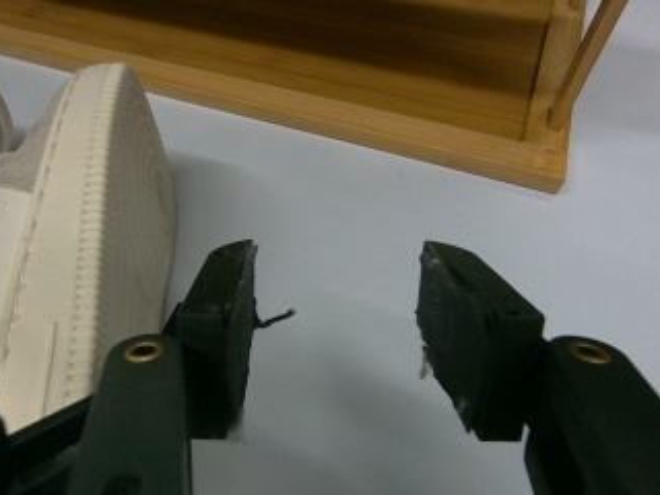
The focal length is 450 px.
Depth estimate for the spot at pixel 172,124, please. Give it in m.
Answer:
0.243 m
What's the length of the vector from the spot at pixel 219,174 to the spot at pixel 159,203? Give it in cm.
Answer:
5.2 cm
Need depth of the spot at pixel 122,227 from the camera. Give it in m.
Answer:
0.121 m
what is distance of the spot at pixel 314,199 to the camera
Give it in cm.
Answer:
20.9 cm
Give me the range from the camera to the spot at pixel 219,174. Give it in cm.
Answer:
21.9 cm
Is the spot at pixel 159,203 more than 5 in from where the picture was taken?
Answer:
yes
